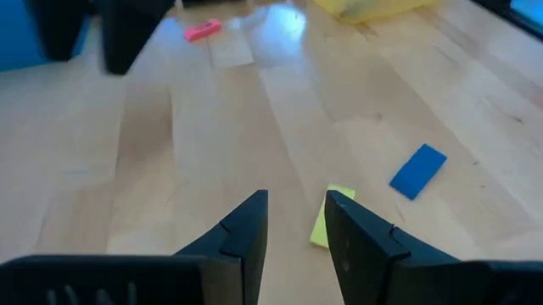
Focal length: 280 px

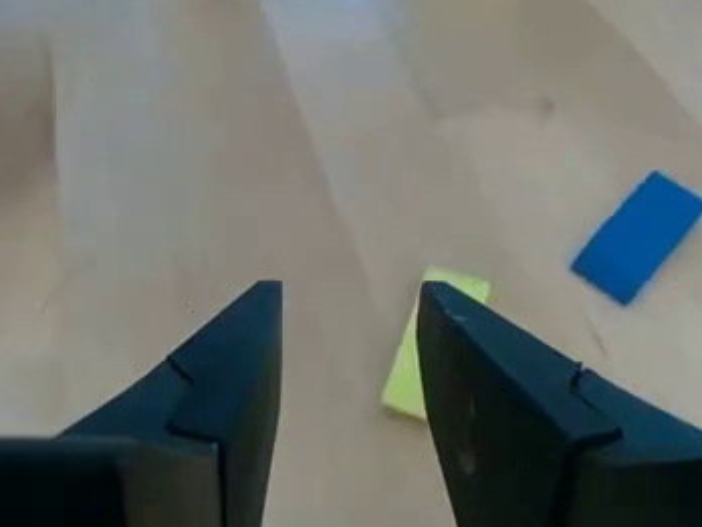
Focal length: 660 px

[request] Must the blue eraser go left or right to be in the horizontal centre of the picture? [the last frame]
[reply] left
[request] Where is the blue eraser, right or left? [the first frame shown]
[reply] right
